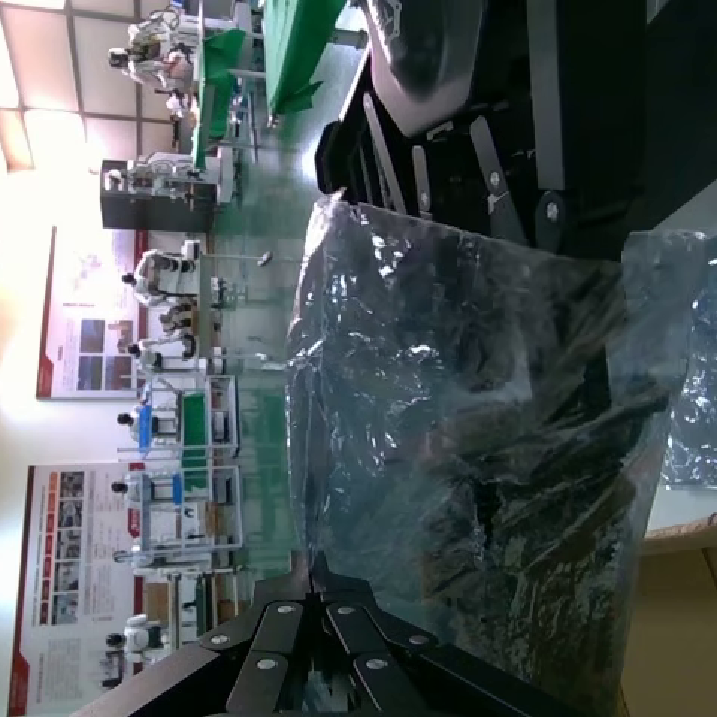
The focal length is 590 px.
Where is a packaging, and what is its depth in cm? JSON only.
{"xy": [484, 384], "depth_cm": 18.9}
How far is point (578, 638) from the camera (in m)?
0.198
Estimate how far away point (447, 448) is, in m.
0.190
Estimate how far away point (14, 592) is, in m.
6.555
